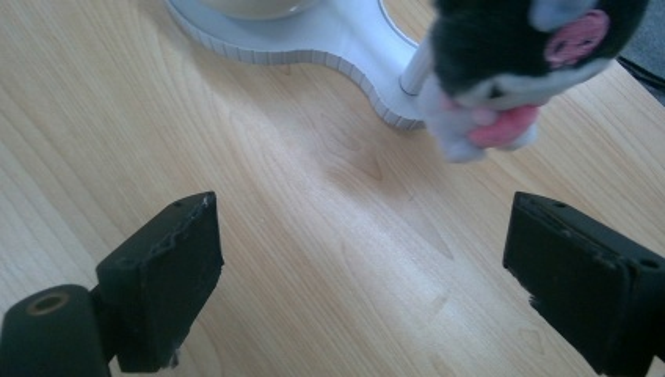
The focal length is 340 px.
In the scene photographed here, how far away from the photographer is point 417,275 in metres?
0.226

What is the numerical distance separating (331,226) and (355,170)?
0.139 ft

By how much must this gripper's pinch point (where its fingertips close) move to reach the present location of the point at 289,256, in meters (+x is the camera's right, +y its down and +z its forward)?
(-0.036, 0.035, 0.107)

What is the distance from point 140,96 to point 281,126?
9.8 cm

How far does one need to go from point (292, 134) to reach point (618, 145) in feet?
0.826

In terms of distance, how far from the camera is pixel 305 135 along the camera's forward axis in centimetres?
23.7

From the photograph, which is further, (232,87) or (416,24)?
(416,24)

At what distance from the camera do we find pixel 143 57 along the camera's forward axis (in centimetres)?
23.8

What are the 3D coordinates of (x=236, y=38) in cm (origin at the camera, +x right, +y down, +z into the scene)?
(-6.6, -10.4, 23.5)

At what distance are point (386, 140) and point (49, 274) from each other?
23.0cm

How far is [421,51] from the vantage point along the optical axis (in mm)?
214

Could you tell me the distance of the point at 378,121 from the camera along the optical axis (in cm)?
24.5

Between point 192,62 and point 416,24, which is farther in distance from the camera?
point 416,24

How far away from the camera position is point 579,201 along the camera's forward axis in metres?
0.249

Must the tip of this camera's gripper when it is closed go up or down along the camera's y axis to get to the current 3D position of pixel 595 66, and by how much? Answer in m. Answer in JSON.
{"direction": "up", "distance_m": 0.055}

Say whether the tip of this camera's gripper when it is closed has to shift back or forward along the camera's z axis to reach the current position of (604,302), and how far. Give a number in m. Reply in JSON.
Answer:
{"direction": "back", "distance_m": 0.047}

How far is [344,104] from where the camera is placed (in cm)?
24.5

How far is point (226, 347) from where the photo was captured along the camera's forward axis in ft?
0.672

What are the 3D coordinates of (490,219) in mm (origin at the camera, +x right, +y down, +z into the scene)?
(112, 21, 239)

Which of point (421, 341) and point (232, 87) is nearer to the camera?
point (421, 341)

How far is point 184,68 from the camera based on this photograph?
0.783 ft

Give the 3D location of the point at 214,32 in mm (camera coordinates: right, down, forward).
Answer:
(-81, -108, 234)

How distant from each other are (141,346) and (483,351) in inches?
8.67

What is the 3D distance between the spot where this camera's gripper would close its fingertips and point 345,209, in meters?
0.118

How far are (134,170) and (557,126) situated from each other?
30.7 centimetres
